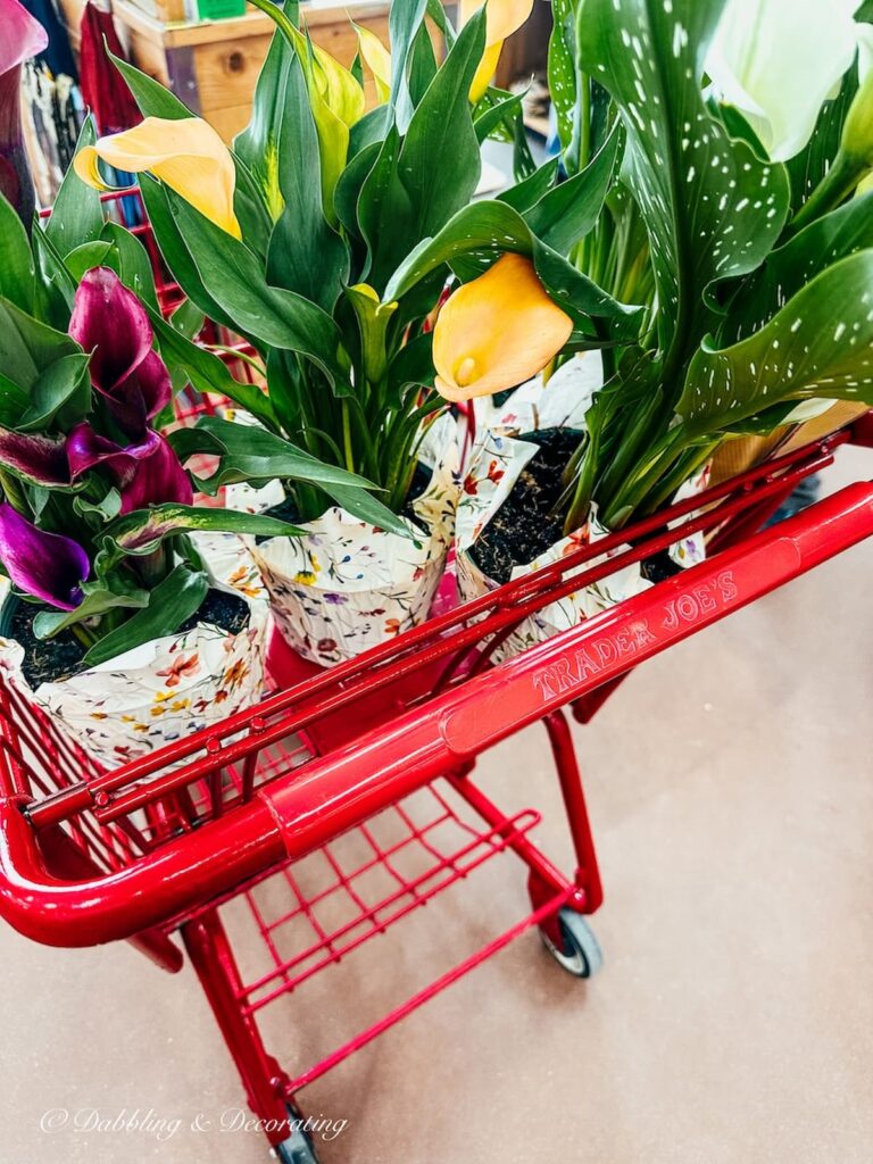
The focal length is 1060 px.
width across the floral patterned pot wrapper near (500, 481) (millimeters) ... 167
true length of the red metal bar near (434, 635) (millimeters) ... 510
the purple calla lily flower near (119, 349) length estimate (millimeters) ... 85
